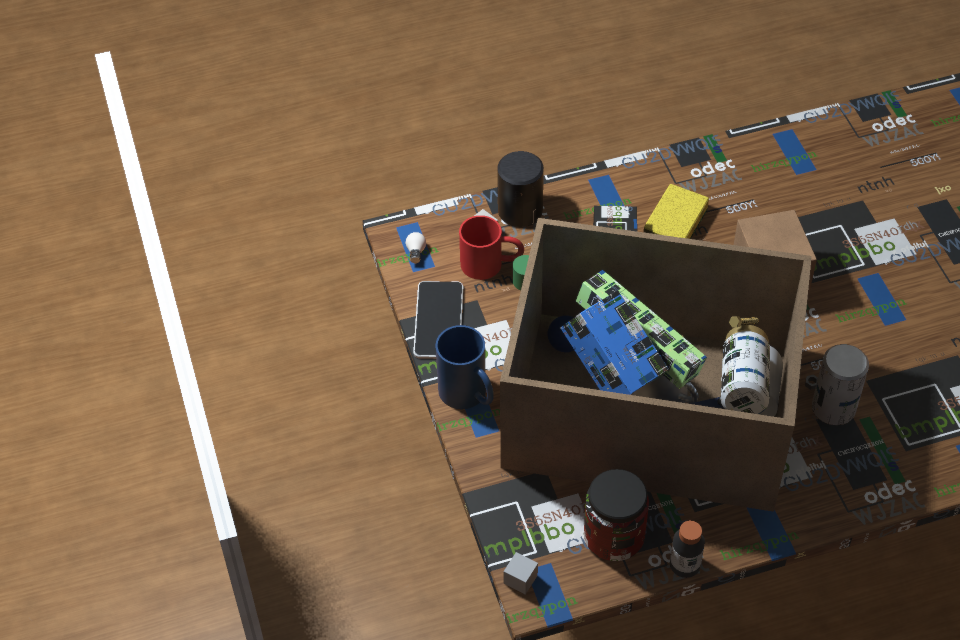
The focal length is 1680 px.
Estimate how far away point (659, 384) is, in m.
2.422
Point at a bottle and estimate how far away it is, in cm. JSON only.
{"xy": [687, 550], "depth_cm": 229.7}
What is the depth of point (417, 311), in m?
2.635
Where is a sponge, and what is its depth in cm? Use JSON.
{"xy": [677, 213], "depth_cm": 272.3}
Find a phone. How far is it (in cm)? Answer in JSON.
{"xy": [436, 314], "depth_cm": 263.1}
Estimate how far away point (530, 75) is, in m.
3.948
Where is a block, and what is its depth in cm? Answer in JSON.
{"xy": [520, 573], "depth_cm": 232.0}
